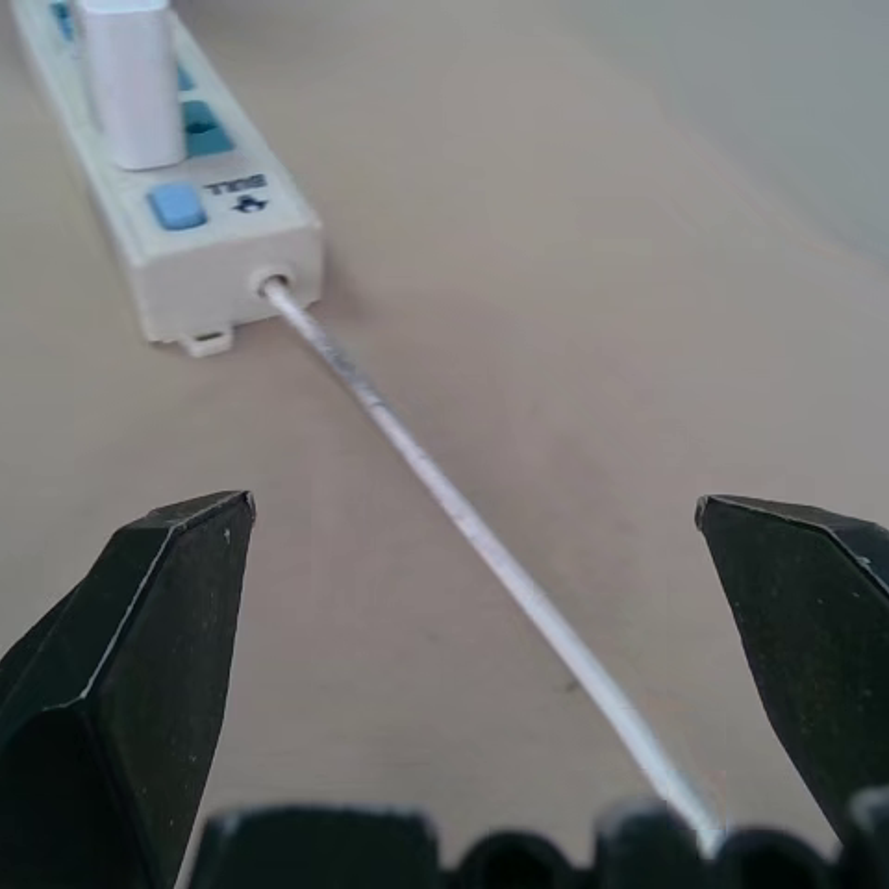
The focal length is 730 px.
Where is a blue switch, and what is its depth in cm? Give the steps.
Position in the image: (176, 202)
Endpoints: (154, 214), (199, 198)
Apparent span = sqrt((199 - 154)^2 + (214 - 198)^2) = 48 px
Actual span: about 1.4 cm
Depth = focal length * actual span / apparent span = 730 * 1.4 / 48 = 21.3 cm
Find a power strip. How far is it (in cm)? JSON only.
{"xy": [217, 223], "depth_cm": 21.6}
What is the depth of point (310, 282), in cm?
23.9
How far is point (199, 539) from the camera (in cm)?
8.1
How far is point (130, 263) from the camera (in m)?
0.207
